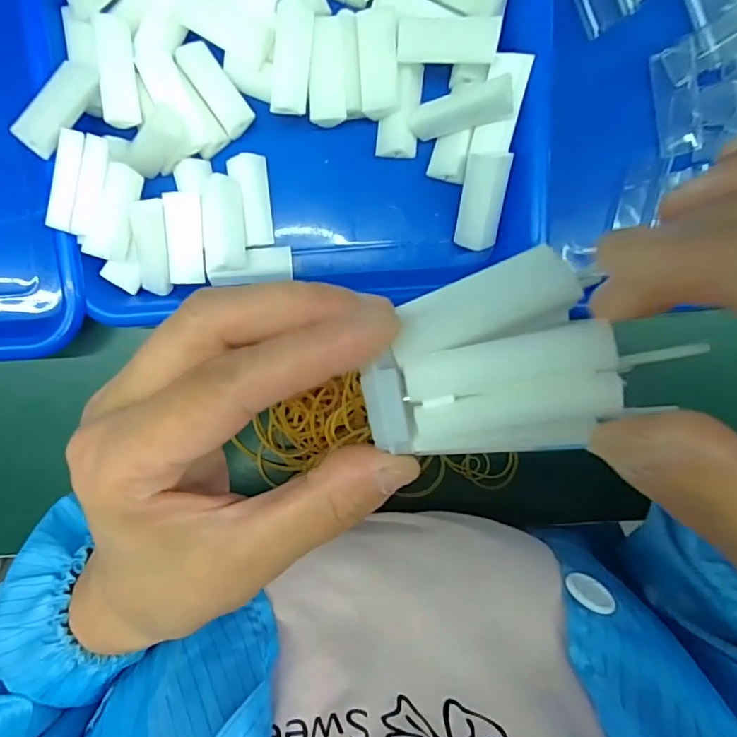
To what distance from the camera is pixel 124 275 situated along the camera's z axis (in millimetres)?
255

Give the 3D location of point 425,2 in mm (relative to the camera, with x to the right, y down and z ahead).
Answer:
(24, -183, 272)

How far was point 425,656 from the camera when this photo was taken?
0.202 metres

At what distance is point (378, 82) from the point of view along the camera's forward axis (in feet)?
0.850

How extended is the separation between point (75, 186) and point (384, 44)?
16.4 cm

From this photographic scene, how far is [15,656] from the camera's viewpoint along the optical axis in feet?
0.601

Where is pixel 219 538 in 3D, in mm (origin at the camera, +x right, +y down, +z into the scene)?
(-43, 48, 134)

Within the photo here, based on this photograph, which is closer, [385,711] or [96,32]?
[385,711]

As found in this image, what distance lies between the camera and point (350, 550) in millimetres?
234

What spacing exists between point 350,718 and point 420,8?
32.1 centimetres

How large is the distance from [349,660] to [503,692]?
0.188ft

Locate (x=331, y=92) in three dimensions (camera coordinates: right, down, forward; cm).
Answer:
(-2.2, -13.6, 25.8)

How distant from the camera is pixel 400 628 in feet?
0.687

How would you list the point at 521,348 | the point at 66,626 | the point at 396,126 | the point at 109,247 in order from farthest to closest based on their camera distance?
the point at 396,126 → the point at 109,247 → the point at 66,626 → the point at 521,348

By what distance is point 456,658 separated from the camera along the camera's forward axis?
0.202m

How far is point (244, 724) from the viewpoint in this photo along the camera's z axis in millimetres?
157

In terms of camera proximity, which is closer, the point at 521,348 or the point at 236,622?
the point at 521,348

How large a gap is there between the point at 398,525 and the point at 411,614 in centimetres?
5.7

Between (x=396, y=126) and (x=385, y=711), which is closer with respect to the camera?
(x=385, y=711)

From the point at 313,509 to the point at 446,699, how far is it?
0.109m

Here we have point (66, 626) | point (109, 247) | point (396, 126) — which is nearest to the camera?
point (66, 626)

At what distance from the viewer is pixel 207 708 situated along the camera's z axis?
16.6cm

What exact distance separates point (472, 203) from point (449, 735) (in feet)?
0.769
